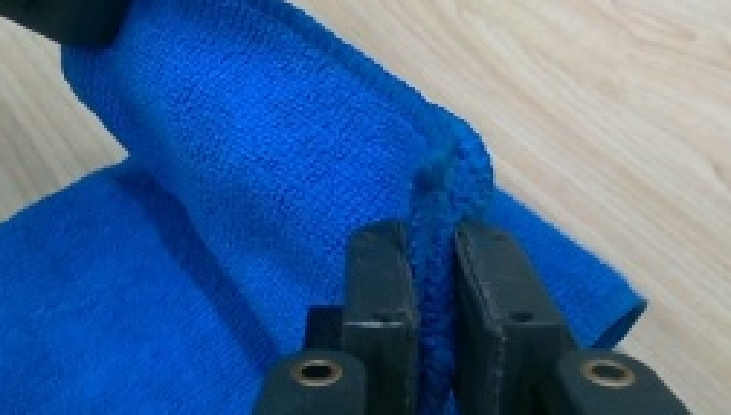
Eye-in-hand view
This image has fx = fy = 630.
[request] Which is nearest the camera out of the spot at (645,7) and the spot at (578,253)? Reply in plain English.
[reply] Of the spot at (645,7) and the spot at (578,253), the lower depth value goes to the spot at (578,253).
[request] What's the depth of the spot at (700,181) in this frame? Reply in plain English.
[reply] The spot at (700,181) has a depth from the camera of 20.0 cm.
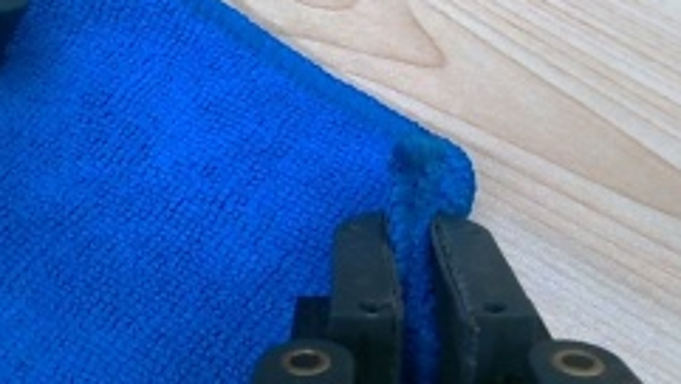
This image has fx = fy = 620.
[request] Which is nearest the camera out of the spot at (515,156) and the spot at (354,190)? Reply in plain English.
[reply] Of the spot at (515,156) and the spot at (354,190), the lower depth value goes to the spot at (354,190).
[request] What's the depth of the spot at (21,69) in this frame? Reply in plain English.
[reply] The spot at (21,69) has a depth from the camera of 12.5 cm.
